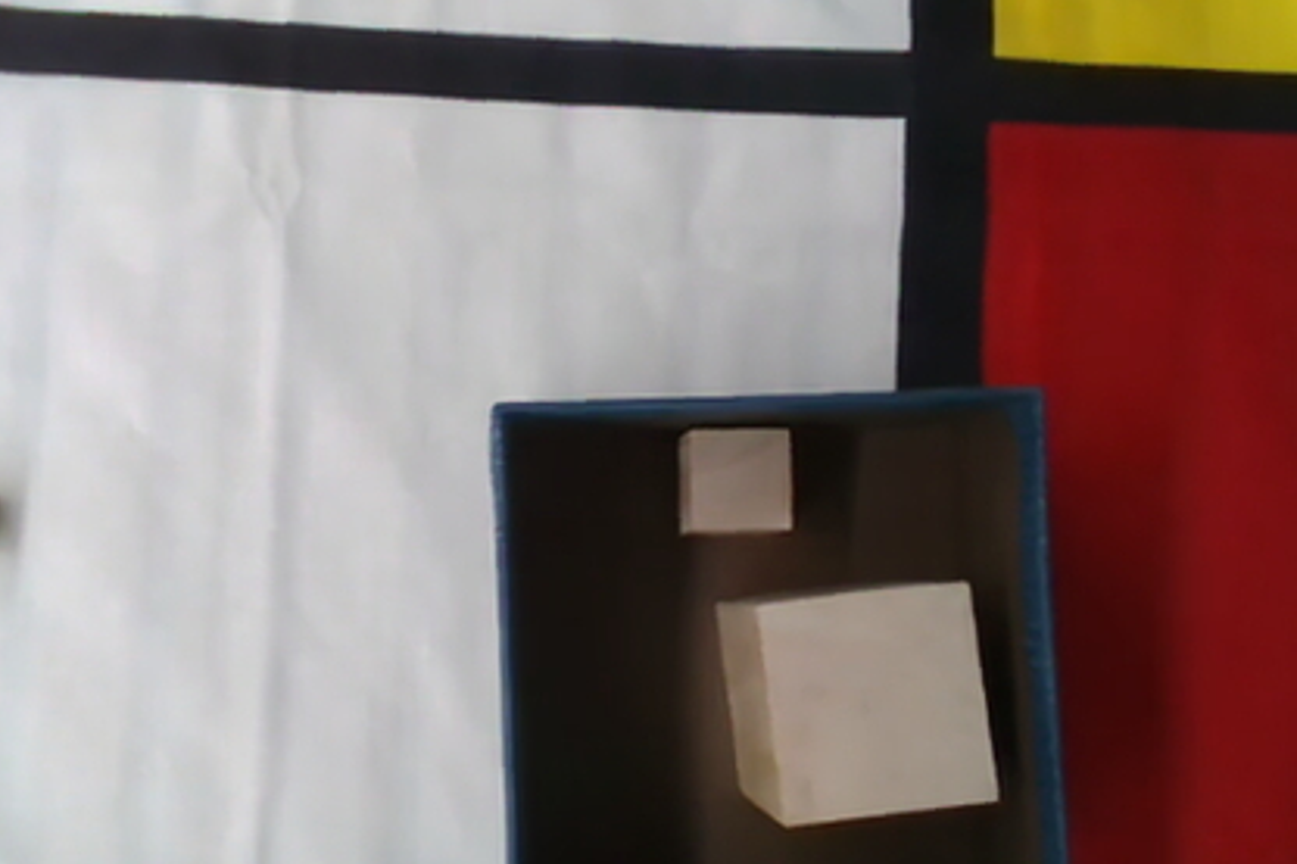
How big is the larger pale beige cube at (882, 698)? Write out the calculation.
Actual span ≈ 7.0 cm
Opposite edges: (733, 718), (984, 686)
Apparent span = √((984 - 733)² + (718 - 686)²) = 253 px
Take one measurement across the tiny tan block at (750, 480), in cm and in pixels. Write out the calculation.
Actual span ≈ 3.2 cm
Opposite edges: (681, 480), (790, 480)
Apparent span = 790 - 681 = 109 px
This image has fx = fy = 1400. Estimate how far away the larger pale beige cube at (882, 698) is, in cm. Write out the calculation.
Depth = focal length × actual span / apparent span = 1400 × 7.0 / 253 = 38.7 cm
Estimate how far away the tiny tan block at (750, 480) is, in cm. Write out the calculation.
Depth = focal length × actual span / apparent span = 1400 × 3.2 / 109 = 41.1 cm
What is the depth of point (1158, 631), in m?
0.44
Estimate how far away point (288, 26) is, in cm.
43.9
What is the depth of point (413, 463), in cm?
43.5
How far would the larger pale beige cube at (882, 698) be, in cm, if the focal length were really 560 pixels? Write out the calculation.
Depth = focal length × actual span / apparent span = 560 × 7.0 / 253 = 15.5 cm
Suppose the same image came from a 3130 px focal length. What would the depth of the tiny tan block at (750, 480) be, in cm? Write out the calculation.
Depth = focal length × actual span / apparent span = 3130 × 3.2 / 109 = 91.9 cm
